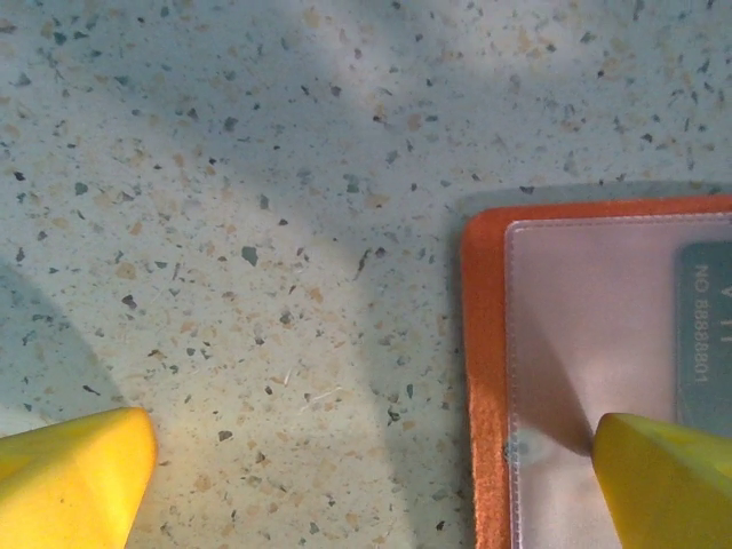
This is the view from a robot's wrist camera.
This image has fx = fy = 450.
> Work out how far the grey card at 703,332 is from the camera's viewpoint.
102mm
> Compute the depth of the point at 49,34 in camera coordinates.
94mm
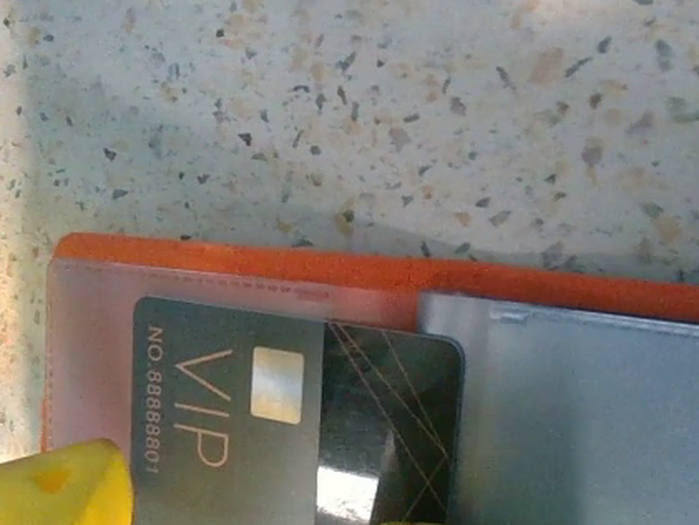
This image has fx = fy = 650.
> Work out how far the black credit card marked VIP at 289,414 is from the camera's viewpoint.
98mm
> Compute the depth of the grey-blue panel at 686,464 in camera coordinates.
75mm
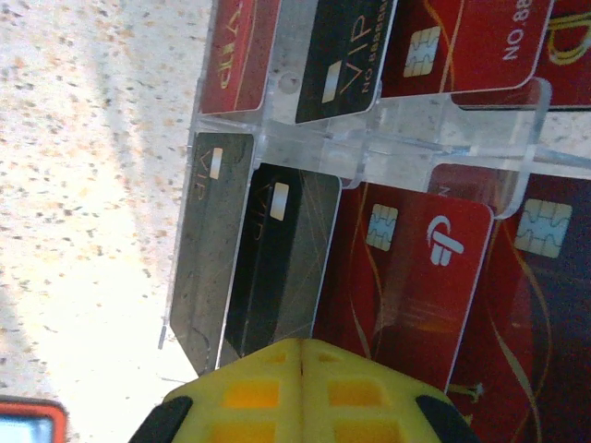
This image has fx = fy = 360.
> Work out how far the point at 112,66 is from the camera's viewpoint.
146mm
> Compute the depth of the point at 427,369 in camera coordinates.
76mm
